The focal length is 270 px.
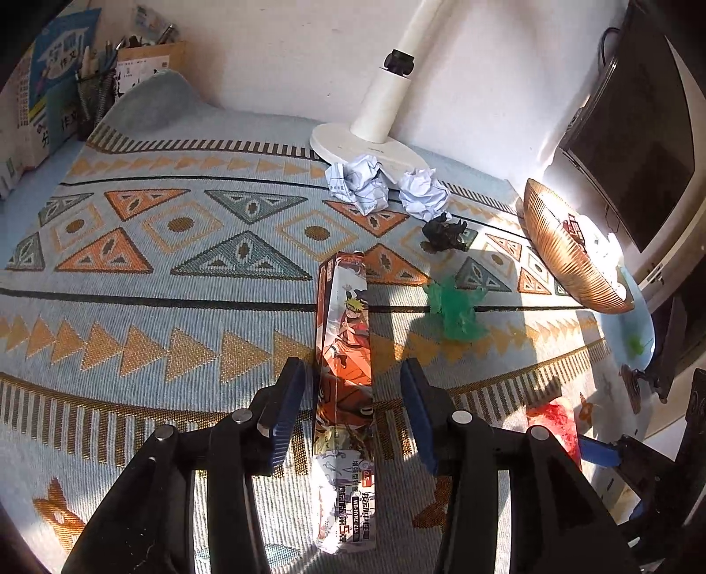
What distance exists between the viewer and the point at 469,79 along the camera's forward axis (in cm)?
29.3

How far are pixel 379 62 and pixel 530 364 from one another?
0.40 meters

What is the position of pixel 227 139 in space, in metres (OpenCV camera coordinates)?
(-0.135, -0.170, 0.240)

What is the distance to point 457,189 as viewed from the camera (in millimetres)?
346

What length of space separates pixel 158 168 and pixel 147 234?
9.5 centimetres

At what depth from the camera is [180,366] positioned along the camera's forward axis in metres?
0.10

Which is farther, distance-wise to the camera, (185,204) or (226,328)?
(185,204)

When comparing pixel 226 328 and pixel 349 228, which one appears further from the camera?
pixel 349 228

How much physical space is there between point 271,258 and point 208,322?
0.190 ft

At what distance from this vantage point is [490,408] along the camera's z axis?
0.478ft

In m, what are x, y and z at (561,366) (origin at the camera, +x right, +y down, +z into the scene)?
(0.203, 0.069, 0.196)

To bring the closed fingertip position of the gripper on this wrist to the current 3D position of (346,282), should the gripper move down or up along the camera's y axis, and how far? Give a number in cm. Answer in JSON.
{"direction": "up", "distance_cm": 4.1}

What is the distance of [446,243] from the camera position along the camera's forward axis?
0.726 ft

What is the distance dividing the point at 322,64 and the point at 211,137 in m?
0.18

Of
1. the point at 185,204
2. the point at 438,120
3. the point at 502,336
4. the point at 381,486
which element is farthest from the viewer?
the point at 438,120

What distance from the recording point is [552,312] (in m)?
0.25

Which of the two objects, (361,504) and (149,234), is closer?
(361,504)

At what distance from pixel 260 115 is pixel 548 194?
49.2cm

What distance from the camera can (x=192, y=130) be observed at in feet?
0.77

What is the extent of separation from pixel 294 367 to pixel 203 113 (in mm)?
352

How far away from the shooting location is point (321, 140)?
0.26 metres

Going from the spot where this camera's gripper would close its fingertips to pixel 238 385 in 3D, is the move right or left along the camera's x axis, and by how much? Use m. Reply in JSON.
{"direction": "left", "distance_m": 0.050}

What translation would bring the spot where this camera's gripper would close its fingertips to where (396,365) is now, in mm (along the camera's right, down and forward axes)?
(26, 4, 14)

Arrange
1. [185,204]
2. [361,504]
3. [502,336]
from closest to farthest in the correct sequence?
[361,504] → [185,204] → [502,336]

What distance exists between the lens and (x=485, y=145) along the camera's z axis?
0.40 m

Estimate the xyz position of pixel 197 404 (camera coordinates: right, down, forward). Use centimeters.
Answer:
(-6.7, 4.8, 9.9)

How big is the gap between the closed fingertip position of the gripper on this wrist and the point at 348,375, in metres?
0.02
